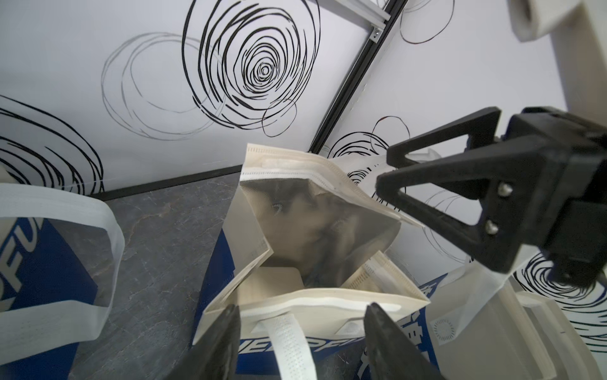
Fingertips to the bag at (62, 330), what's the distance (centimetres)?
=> 16.0 centimetres
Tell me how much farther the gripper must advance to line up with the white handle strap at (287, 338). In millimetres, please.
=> 13 millimetres
